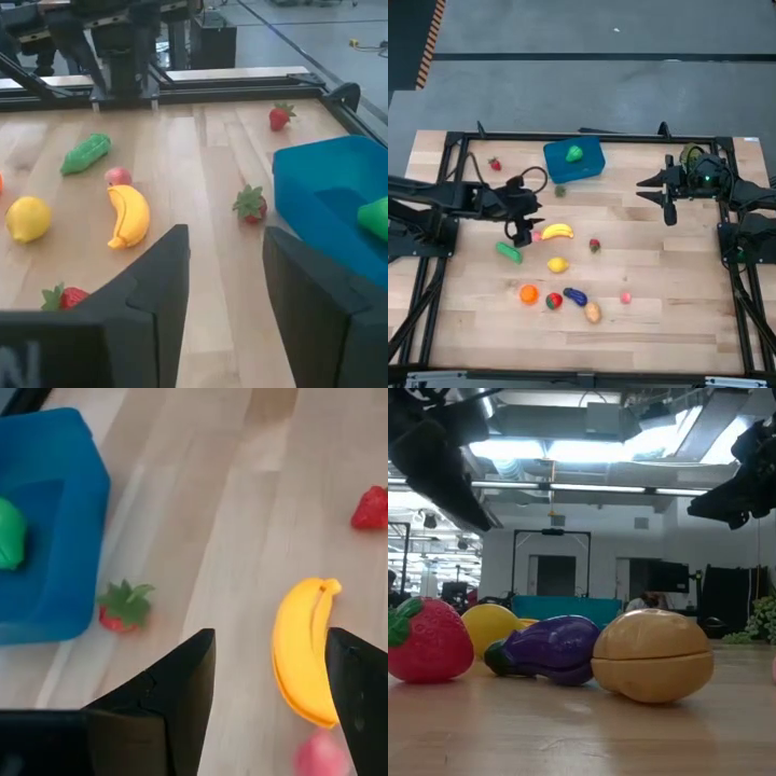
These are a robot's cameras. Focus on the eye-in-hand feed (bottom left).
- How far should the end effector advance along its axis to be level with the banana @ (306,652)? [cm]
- About 8.6cm.
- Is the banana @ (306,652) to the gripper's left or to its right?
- The banana @ (306,652)? right.
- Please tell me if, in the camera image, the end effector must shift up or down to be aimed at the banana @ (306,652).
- Shift down.
